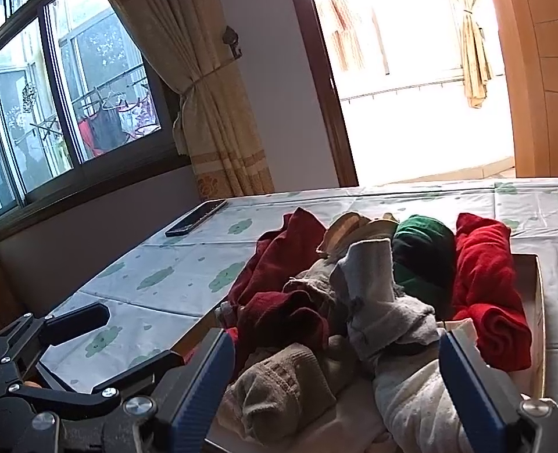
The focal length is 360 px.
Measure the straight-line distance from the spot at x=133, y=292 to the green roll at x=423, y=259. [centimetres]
roughly 44.9 cm
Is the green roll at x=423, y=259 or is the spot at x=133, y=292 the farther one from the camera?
The spot at x=133, y=292 is further.
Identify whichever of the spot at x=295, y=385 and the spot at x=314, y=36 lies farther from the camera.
It would be the spot at x=314, y=36.
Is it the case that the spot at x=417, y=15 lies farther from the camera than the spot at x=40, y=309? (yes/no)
yes
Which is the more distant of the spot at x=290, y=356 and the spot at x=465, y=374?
My answer is the spot at x=290, y=356.
